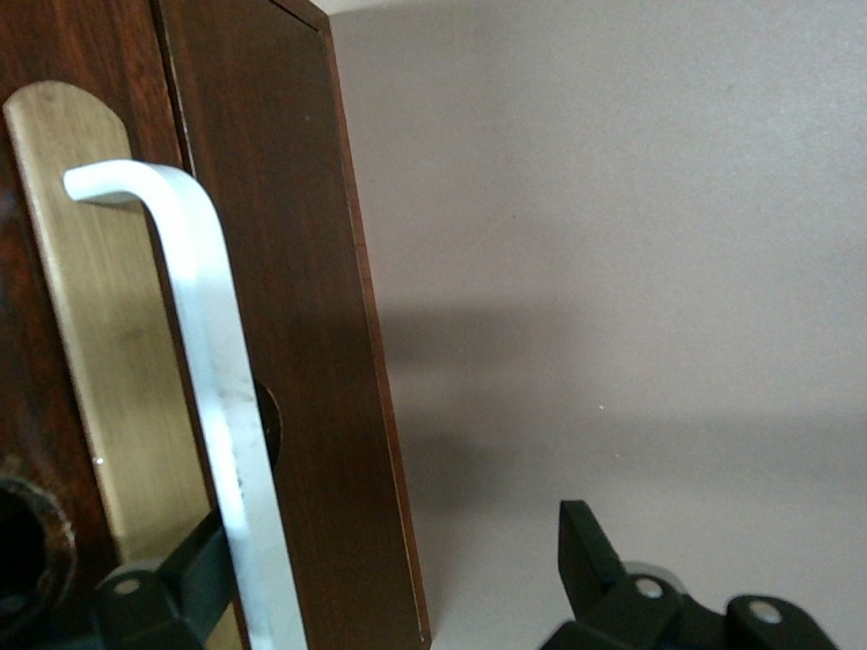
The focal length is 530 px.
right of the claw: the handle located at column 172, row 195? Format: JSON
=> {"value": false}
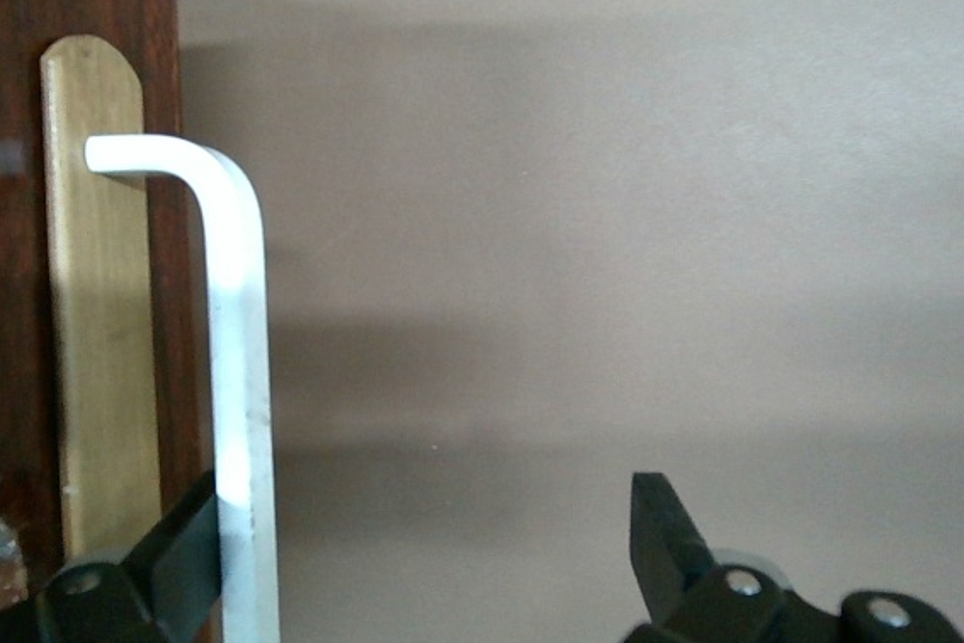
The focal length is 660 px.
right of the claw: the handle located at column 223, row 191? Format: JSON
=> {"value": false}
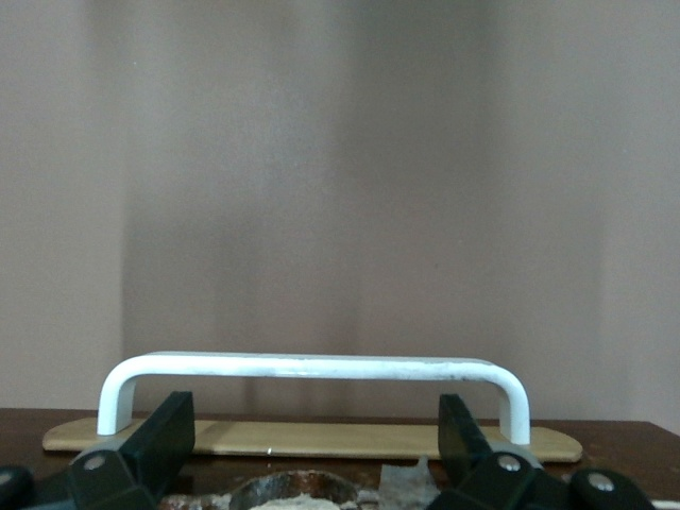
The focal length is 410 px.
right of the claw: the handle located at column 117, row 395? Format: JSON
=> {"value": false}
